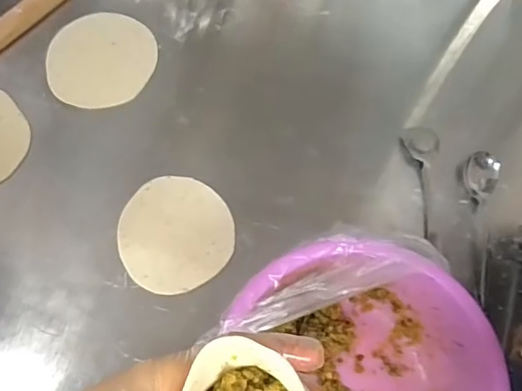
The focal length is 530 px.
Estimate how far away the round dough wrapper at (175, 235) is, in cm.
61.7
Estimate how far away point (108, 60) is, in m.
0.668
